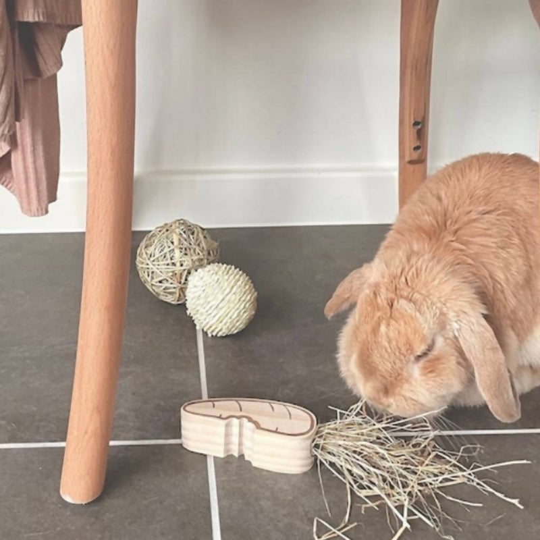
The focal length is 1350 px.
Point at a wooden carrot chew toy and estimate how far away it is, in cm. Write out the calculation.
Location: (250, 433)
Edges: (181, 420), (311, 442)
Span in pixels = √((311 - 181)² + (442 - 420)²) = 132 px
True span ≈ 12.7 cm
Distance from the camera = focal length × true span / span in pixels = 1350 × 12.7 / 132 = 129.9 cm
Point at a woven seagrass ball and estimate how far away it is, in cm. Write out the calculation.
Location: (174, 258)
Edges: (148, 288), (201, 227)
Span in pixels = √((201 - 148)² + (288 - 227)²) = 81 px
True span ≈ 9.4 cm
Distance from the camera = focal length × true span / span in pixels = 1350 × 9.4 / 81 = 156.7 cm
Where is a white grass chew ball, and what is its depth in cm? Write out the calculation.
Location: (221, 299)
Edges: (198, 270), (243, 329)
Span in pixels = √((243 - 198)² + (329 - 270)²) = 74 px
True span ≈ 8.3 cm
Distance from the camera = focal length × true span / span in pixels = 1350 × 8.3 / 74 = 151.4 cm
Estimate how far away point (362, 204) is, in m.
1.86
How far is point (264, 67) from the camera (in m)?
1.77
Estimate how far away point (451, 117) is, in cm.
185.5
